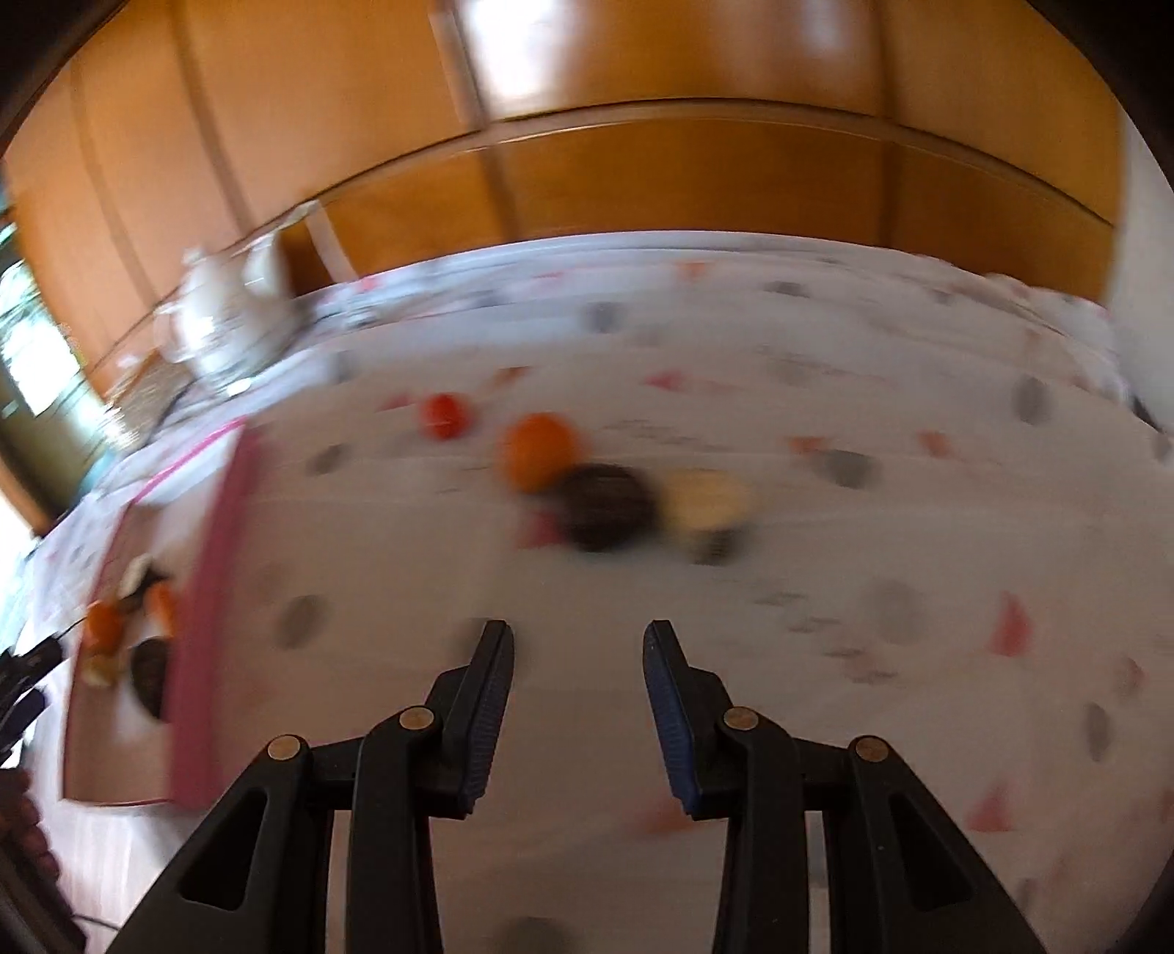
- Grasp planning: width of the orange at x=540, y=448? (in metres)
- That'd be about 0.039 metres.
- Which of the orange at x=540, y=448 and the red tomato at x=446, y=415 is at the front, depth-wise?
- The orange is closer to the camera.
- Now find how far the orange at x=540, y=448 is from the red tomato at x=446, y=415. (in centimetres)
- Just about 7.9 centimetres.
